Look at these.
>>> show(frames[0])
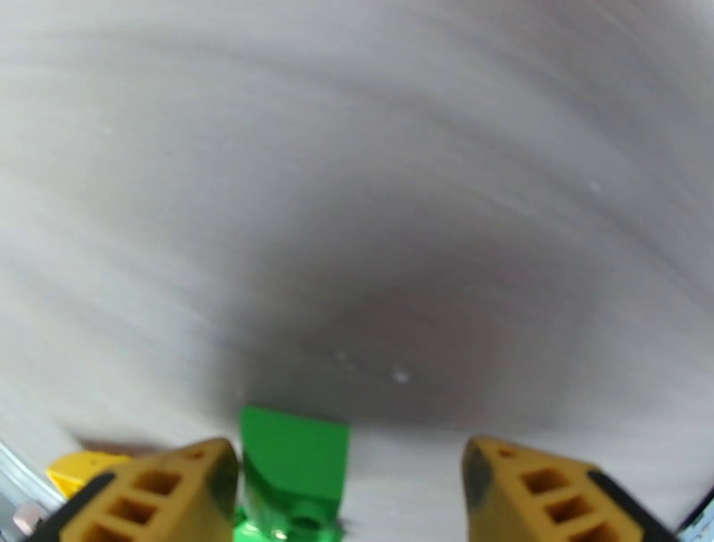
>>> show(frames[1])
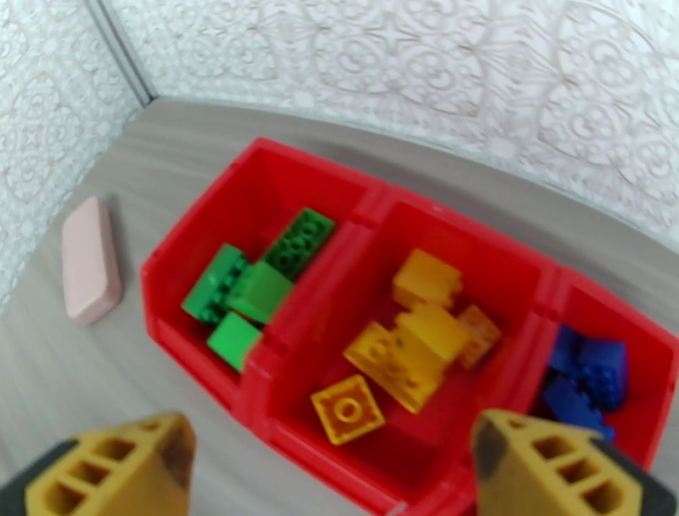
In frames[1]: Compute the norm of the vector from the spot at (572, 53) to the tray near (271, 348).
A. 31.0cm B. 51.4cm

A

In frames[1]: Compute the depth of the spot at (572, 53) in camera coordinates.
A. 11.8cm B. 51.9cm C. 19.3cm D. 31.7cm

C

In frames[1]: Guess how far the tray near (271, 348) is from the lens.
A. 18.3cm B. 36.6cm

A

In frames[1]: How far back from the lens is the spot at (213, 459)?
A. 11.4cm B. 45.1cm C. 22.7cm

C

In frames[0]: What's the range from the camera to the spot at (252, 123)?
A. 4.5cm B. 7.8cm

B

